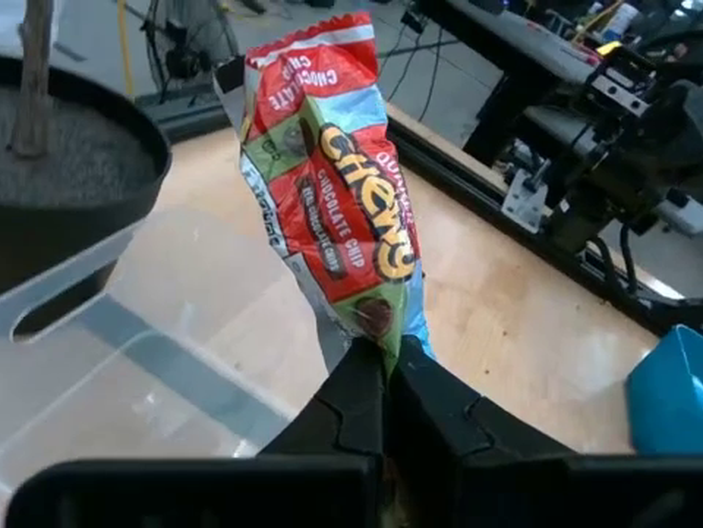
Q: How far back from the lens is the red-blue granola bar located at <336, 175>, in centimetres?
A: Estimated at 9.1 cm.
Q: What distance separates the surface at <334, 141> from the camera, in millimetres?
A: About 91 mm from the camera.
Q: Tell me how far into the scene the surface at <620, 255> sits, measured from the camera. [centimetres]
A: 63.3 cm or so.
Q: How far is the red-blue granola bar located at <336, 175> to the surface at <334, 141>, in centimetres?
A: Looks like 0.7 cm.
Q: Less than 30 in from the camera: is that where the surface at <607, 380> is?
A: yes
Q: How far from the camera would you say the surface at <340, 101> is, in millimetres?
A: About 94 mm.
